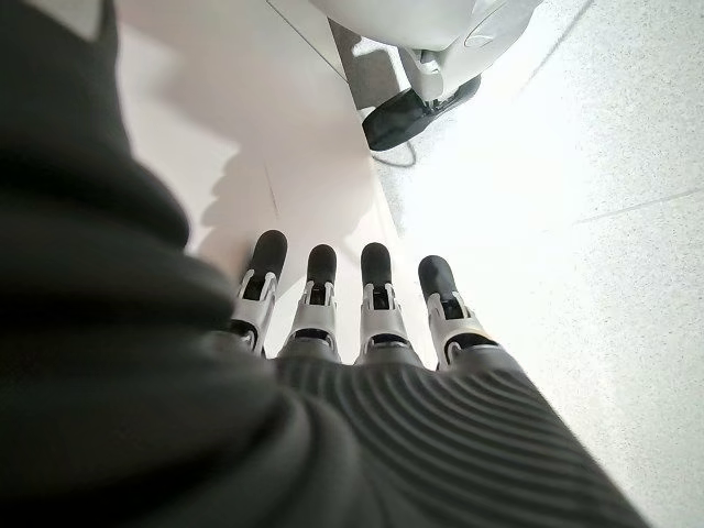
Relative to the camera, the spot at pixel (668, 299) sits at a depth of 18 inches.
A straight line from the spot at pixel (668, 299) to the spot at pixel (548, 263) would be 7 inches long.
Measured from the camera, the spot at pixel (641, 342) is 19 inches away.
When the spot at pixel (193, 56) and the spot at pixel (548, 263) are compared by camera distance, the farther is the spot at pixel (548, 263).
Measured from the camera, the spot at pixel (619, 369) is 20 inches away.
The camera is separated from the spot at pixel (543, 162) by 19 inches.
